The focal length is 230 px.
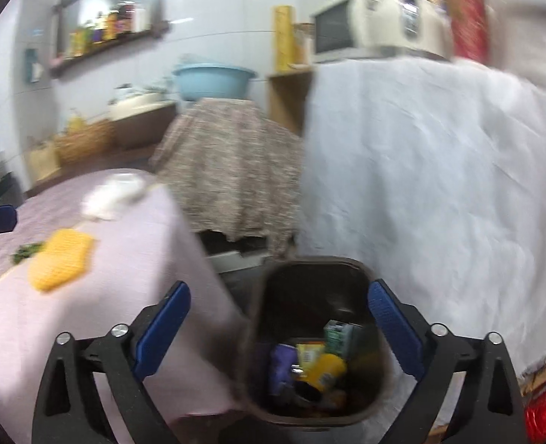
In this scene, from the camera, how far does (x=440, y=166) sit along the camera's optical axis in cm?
23.3

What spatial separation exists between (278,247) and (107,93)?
123.3 cm

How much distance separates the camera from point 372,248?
416 millimetres

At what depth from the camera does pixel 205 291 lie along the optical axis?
1.033ft

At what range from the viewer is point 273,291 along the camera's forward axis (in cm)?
43.4

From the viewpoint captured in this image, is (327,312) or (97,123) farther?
(97,123)

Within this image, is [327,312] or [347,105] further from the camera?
[327,312]

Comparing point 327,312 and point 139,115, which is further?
point 139,115

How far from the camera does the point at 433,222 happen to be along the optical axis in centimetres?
24.7

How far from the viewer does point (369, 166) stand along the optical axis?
385 millimetres

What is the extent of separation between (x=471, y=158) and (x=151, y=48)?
4.414ft

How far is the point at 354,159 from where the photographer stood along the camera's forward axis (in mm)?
434

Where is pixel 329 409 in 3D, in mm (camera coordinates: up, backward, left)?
(-417, -373, -121)

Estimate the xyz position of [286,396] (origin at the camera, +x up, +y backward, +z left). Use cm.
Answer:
(-37.0, -38.7, -2.5)

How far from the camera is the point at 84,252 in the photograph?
0.21 m

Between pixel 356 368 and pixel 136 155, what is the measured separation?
2.932ft

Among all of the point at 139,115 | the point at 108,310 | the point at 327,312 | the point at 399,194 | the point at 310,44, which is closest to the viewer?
the point at 108,310

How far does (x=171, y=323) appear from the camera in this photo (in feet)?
0.30

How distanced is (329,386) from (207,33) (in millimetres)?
1472

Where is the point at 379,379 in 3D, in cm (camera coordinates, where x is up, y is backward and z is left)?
(-22.2, -24.1, -14.6)

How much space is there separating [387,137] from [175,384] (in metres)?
0.45

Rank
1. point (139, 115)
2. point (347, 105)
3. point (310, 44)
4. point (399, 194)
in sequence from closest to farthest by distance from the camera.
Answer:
point (399, 194)
point (347, 105)
point (139, 115)
point (310, 44)

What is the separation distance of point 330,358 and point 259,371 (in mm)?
193
